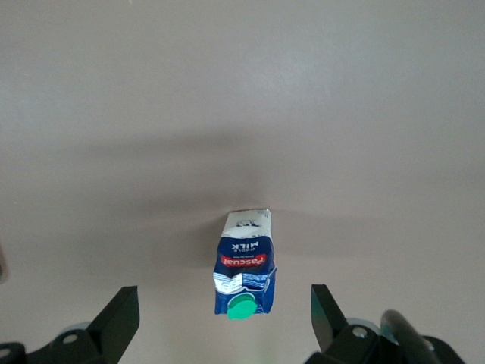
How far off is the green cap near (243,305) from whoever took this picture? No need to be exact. ~13 in
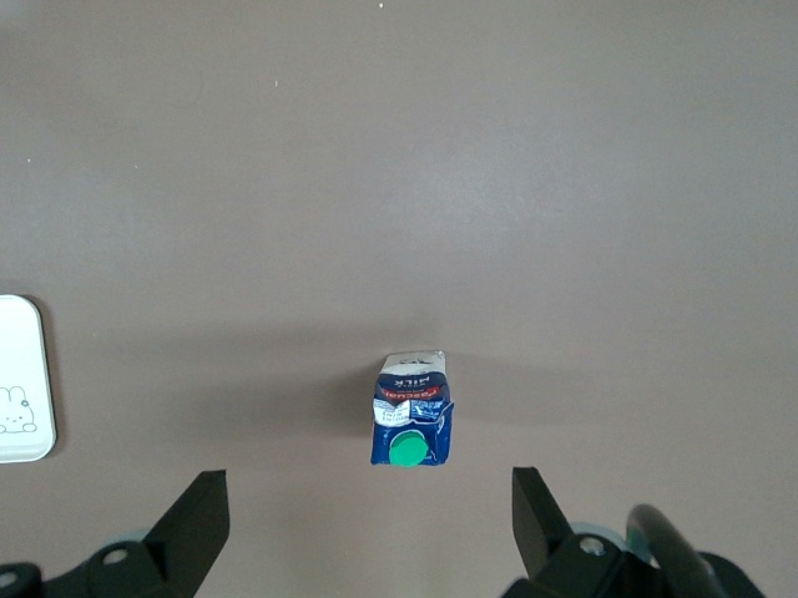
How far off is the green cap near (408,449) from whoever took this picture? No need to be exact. ~17 in
